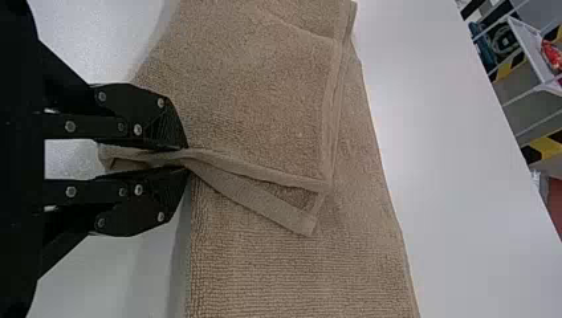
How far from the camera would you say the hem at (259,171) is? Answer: 20.4 centimetres.
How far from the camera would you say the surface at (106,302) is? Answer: 15.4 centimetres.
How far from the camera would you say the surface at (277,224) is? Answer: 20.3 centimetres.
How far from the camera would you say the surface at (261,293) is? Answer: 17.9 centimetres.
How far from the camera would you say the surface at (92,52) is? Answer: 21.7 centimetres.
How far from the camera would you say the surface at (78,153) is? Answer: 18.4 centimetres.
